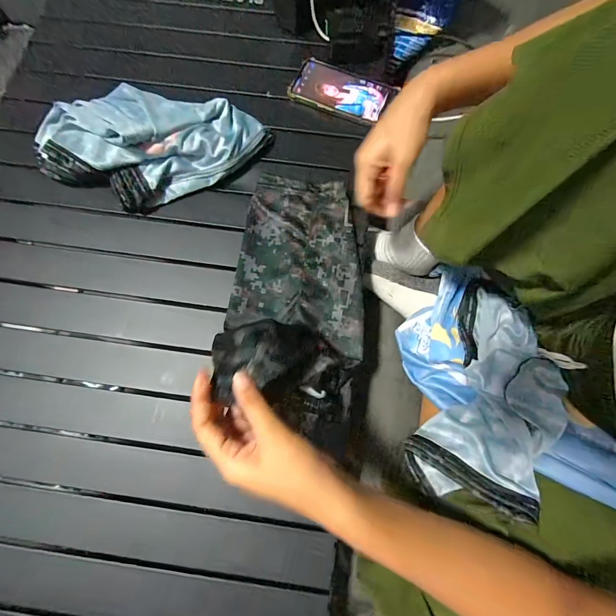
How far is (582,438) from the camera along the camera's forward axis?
34.4 centimetres

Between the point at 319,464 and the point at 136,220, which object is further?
the point at 136,220

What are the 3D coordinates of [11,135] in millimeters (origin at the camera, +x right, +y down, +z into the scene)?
(-449, -261, 494)

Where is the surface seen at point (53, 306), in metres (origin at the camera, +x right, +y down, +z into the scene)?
(-0.332, -0.003, 0.426)

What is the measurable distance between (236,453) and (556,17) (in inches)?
17.55

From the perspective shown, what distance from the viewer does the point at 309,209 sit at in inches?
17.76

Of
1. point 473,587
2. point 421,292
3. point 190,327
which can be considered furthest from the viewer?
point 421,292

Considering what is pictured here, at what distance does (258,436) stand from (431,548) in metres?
0.151

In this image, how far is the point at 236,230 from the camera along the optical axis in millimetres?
458

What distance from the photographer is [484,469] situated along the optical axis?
12.93 inches

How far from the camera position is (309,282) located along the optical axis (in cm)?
43.4

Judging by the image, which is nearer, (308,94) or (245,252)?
(245,252)

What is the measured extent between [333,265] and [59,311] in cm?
36.2

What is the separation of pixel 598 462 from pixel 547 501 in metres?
0.182

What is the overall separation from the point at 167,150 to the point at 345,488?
1.507 feet

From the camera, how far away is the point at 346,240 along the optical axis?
443 mm

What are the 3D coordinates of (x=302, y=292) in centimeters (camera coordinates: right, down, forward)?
(-0.8, -2.0, 43.0)

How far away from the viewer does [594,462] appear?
0.333 metres

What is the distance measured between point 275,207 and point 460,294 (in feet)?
0.924

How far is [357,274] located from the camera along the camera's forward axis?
0.436 meters

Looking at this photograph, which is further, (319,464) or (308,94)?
(308,94)

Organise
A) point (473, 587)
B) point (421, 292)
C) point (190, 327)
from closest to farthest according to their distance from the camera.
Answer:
point (473, 587) < point (190, 327) < point (421, 292)

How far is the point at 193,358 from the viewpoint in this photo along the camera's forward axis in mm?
419
